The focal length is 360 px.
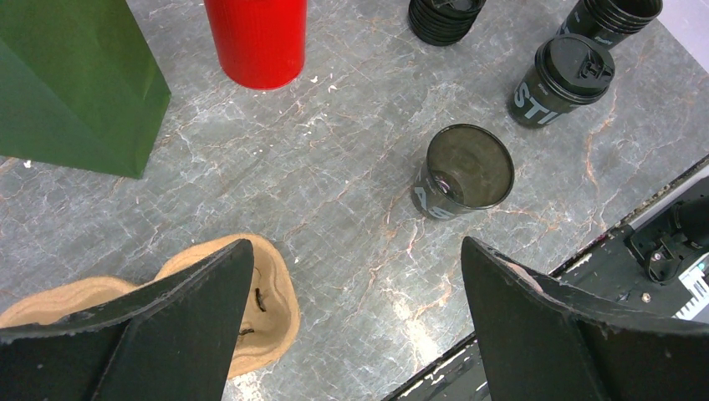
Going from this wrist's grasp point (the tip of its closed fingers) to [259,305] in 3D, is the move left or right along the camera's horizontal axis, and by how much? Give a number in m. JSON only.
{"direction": "left", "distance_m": 0.088}

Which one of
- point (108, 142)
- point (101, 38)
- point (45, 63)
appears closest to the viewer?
point (45, 63)

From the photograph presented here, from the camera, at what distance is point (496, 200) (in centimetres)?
34.1

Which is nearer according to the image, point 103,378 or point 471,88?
point 103,378

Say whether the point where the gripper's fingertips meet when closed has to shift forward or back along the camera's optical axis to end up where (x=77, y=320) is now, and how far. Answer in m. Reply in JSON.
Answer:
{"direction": "back", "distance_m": 0.076}

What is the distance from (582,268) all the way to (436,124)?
0.25 m

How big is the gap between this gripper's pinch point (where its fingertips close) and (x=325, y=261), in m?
0.24

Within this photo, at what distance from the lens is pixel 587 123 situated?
1.675ft

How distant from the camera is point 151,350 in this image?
0.250 feet

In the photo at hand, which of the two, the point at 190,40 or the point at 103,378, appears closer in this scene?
the point at 103,378

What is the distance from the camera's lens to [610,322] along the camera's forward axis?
0.214ft

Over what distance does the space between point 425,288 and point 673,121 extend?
19.00 inches

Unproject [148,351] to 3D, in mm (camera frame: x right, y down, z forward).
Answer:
(-45, 32, 75)

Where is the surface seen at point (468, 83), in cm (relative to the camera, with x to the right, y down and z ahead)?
(14.9, -16.3, 49.5)

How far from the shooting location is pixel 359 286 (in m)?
0.38

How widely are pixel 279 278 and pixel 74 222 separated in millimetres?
230

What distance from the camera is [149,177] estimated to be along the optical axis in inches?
14.95

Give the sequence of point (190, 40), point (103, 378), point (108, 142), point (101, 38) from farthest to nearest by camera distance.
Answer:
point (190, 40), point (108, 142), point (101, 38), point (103, 378)

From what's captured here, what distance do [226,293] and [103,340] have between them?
5.6 cm

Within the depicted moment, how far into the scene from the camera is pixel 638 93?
0.55 meters

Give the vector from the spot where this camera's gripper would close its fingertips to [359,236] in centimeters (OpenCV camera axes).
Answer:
(0.1, 1.9, 25.0)

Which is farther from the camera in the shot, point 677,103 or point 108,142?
point 677,103

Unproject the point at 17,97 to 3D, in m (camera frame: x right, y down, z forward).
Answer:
(-0.236, -0.072, 0.248)

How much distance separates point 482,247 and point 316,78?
15.06 inches

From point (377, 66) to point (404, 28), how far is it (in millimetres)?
82

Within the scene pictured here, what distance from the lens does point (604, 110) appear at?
20.63 inches

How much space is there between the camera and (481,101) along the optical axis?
489mm
